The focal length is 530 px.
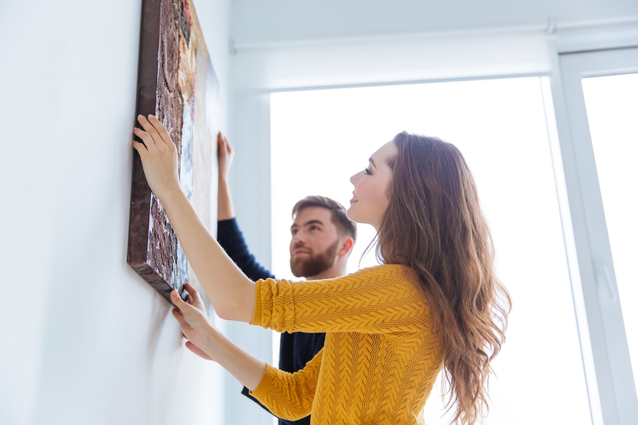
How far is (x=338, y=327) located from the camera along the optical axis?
3.30 ft

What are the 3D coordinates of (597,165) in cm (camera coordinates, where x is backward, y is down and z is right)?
(-242, -21, 126)

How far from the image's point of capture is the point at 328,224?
2068 millimetres

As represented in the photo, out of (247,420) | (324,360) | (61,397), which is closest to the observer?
(61,397)

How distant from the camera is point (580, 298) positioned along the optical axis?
7.22ft

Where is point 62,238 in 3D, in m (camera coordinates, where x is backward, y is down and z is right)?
(-0.75, 0.04, -0.36)

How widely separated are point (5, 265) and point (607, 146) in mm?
2515

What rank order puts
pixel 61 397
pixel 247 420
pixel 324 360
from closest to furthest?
pixel 61 397
pixel 324 360
pixel 247 420

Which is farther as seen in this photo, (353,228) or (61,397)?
(353,228)

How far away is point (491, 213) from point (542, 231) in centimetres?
23

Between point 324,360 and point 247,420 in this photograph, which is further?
point 247,420

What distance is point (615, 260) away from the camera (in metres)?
2.30

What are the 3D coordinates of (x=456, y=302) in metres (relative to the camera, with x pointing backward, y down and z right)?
(-1.14, 0.19, 0.29)

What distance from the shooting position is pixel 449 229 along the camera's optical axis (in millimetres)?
1208

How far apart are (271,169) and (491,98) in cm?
106

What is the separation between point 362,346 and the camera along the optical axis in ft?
3.69

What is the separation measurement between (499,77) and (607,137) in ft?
1.89

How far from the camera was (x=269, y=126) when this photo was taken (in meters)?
2.45

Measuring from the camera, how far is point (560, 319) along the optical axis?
2176 millimetres

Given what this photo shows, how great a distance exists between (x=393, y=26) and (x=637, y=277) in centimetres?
152

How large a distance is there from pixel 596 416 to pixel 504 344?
424 millimetres

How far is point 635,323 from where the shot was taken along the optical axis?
221 centimetres
